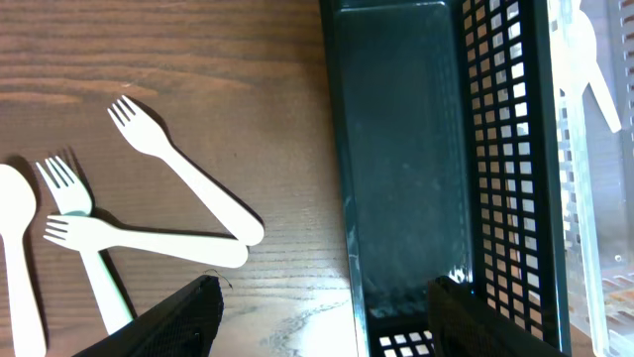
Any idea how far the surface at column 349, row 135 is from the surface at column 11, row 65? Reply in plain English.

The distance is about 27.1cm.

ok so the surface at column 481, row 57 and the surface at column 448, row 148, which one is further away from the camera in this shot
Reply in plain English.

I'd go with the surface at column 448, row 148.

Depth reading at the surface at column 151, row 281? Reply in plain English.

The depth is 26.4cm.

